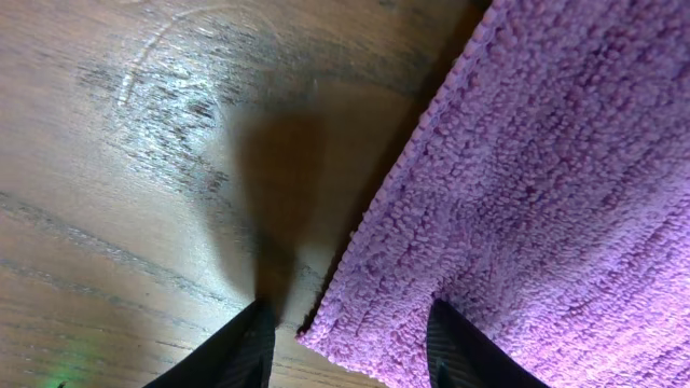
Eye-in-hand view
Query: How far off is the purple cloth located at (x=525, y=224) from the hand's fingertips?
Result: 0.052 m
